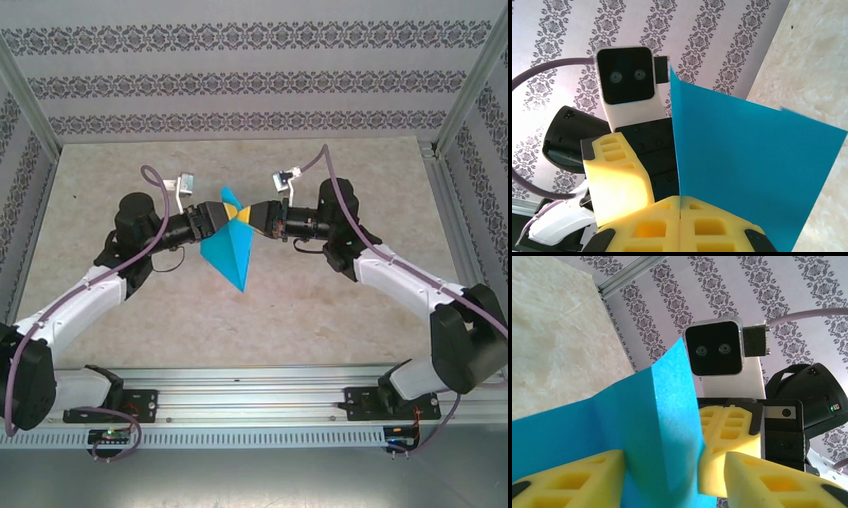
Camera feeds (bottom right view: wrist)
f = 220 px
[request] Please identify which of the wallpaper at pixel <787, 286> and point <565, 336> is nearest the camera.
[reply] point <565, 336>
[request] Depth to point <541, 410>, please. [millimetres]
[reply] 354 millimetres
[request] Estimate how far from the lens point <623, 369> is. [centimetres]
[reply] 65.3 centimetres
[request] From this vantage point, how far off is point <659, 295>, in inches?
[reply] 29.5 inches
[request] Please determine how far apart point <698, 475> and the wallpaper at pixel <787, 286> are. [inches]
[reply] 28.0 inches
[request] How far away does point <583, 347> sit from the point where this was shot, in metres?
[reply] 0.521 metres
